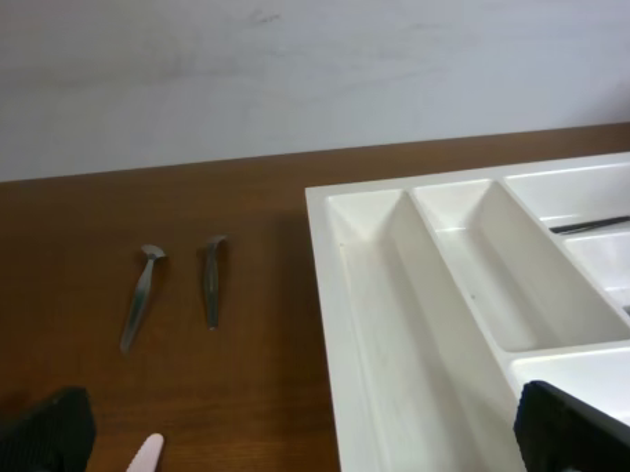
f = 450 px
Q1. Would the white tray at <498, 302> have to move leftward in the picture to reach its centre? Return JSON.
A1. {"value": "yes"}

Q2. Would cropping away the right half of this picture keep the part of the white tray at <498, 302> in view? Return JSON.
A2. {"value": "no"}

